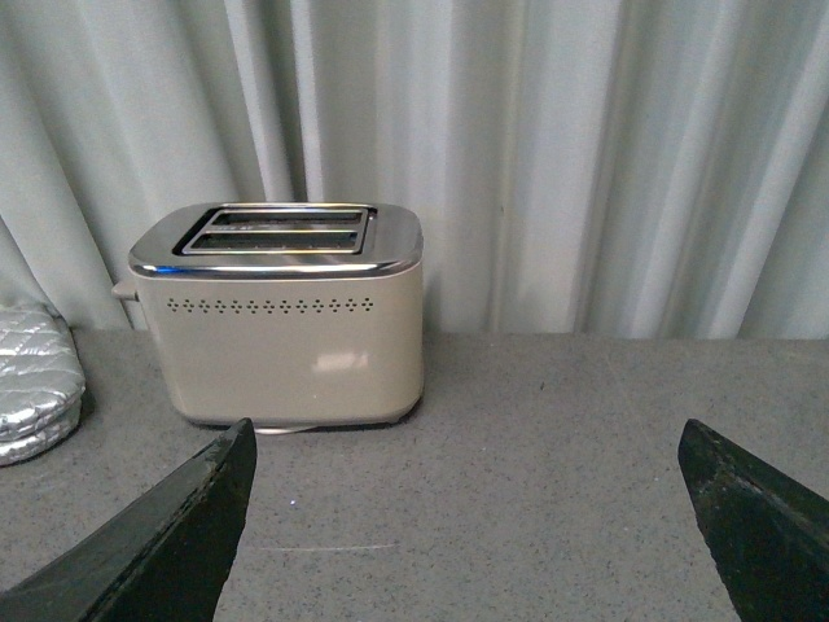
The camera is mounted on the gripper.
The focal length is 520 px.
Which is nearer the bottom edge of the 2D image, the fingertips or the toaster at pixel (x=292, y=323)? the fingertips
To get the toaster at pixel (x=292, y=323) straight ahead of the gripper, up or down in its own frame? down
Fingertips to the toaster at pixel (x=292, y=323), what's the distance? 34.5 centimetres
